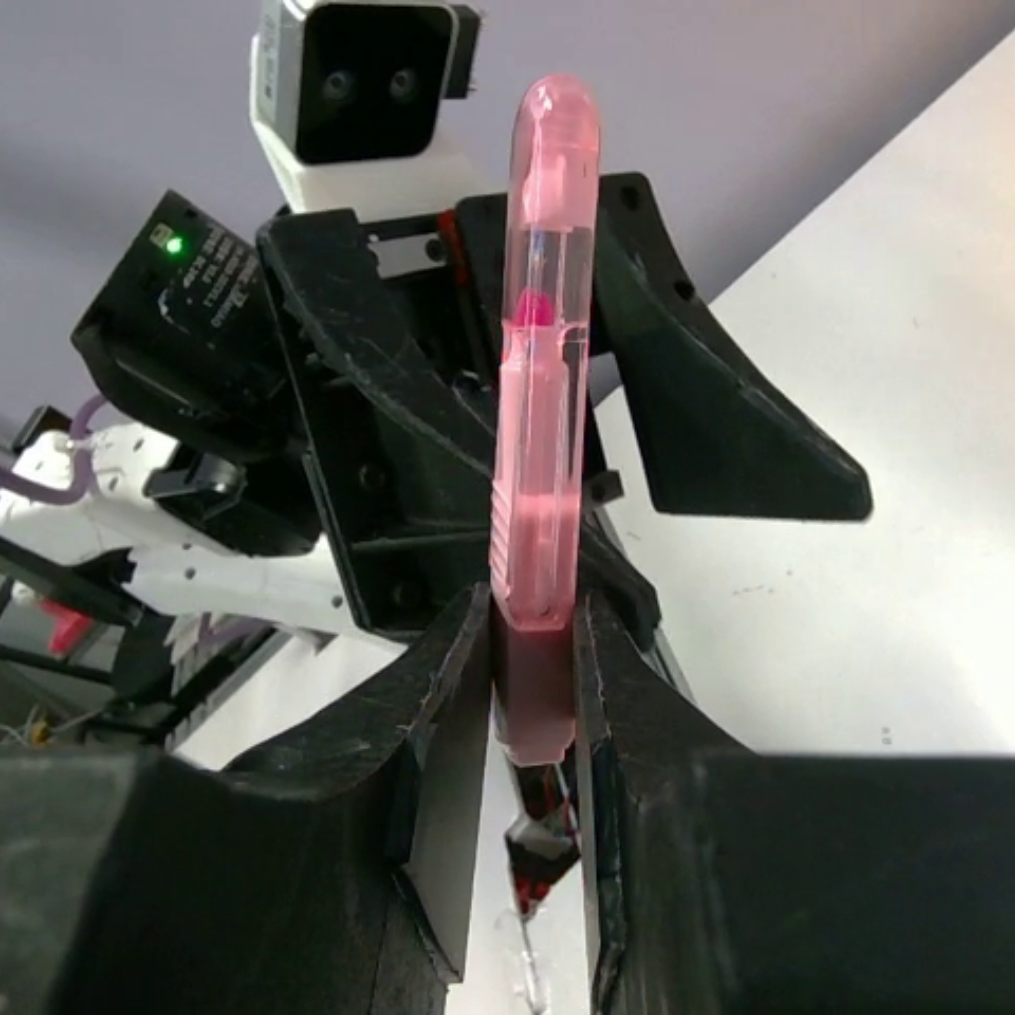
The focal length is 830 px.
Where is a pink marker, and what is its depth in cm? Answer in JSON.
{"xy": [555, 157], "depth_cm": 12.2}
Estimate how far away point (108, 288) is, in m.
0.240
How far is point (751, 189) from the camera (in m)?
0.691
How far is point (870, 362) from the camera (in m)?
0.539
